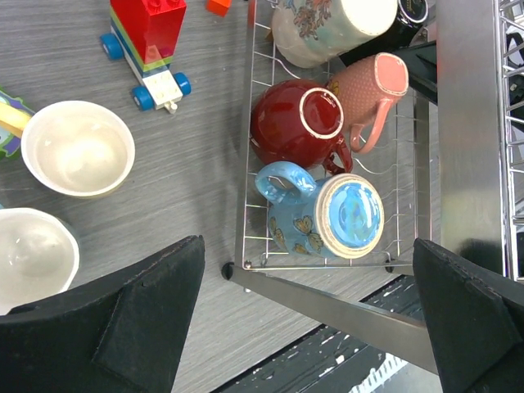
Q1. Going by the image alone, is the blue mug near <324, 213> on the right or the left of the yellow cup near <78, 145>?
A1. right

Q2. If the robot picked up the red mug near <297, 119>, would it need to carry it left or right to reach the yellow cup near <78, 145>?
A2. left

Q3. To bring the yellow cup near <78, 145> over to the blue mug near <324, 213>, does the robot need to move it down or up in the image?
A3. down

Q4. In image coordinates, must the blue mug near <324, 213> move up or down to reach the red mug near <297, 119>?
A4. up

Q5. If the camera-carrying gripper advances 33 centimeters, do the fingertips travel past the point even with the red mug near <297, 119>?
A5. yes

